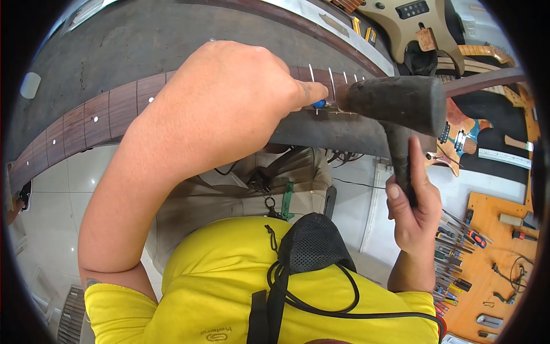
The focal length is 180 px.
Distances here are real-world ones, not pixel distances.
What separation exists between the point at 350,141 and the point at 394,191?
0.142 m

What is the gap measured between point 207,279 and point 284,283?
107 mm

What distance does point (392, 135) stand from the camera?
12.5cm

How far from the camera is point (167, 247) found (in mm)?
312

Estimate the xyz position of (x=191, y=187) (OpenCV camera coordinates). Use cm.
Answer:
(-18.8, 1.4, 36.5)

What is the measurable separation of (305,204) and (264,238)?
22.1cm

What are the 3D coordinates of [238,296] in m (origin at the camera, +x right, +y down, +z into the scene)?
(-0.045, 0.141, 0.178)

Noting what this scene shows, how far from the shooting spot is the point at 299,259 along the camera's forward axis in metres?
0.225

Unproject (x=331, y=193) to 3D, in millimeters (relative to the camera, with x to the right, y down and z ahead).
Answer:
(328, 73, 1003)

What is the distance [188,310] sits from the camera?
145mm

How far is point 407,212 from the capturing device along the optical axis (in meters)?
0.160

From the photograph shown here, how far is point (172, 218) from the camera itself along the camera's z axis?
1.044ft

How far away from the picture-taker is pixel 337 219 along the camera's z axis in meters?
1.041

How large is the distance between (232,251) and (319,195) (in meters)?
0.338

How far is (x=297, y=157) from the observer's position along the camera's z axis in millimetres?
563

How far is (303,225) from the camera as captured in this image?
0.926ft
